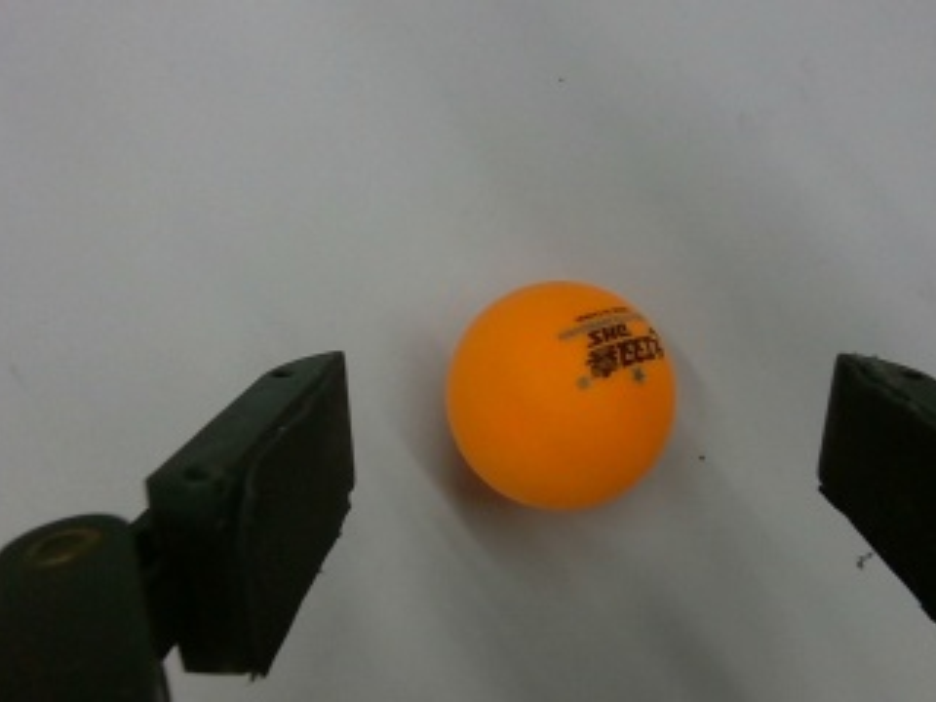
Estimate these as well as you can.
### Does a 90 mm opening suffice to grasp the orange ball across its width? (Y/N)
Y.

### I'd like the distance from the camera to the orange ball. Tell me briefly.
The orange ball sits about 95 mm away.

